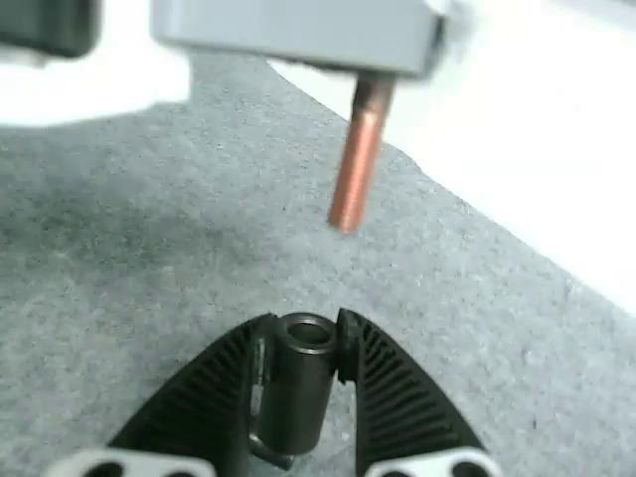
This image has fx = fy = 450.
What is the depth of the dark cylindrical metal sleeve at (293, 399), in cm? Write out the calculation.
Actual size ≈ 3.9 cm
Endpoints: (287, 453), (305, 314)
Size in pixels = √((305 − 287)² + (453 − 314)²) = 140 px
Depth = focal length × actual size ÷ size in pixels = 450 × 3.9 ÷ 140 = 12.5 cm
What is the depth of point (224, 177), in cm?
38.4
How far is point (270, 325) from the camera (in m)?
0.119
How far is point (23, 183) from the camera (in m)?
0.303
